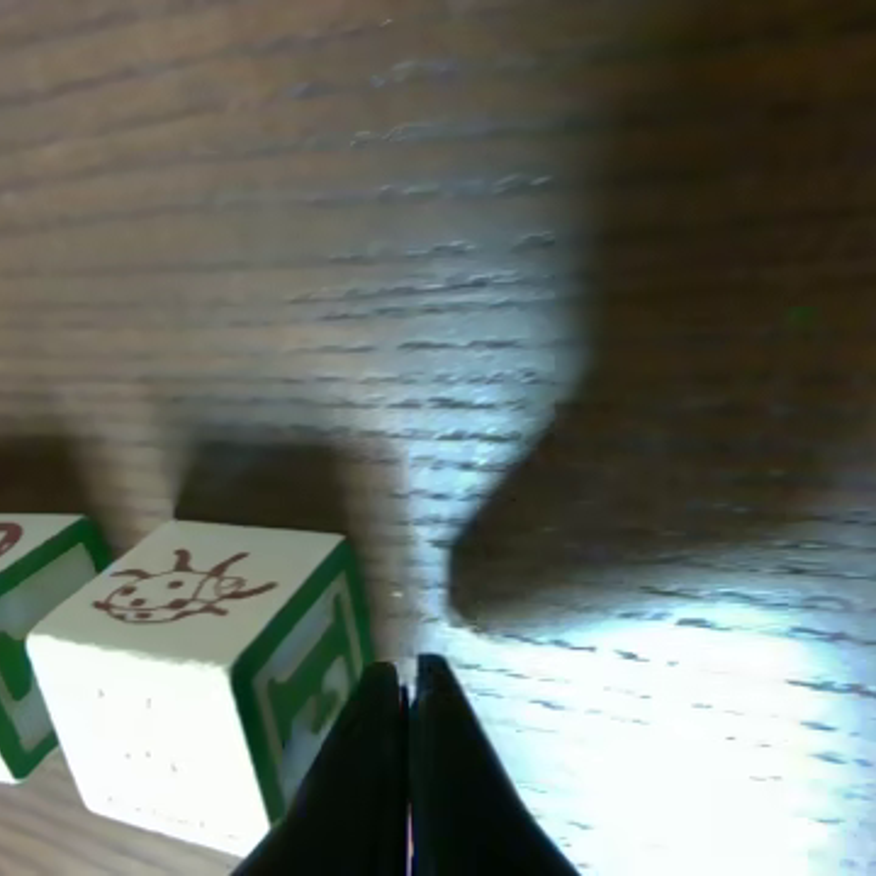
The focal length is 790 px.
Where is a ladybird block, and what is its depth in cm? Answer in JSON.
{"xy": [200, 655], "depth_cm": 8.7}
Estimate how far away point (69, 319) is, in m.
0.113
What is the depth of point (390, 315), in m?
0.093
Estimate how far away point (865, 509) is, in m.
0.080
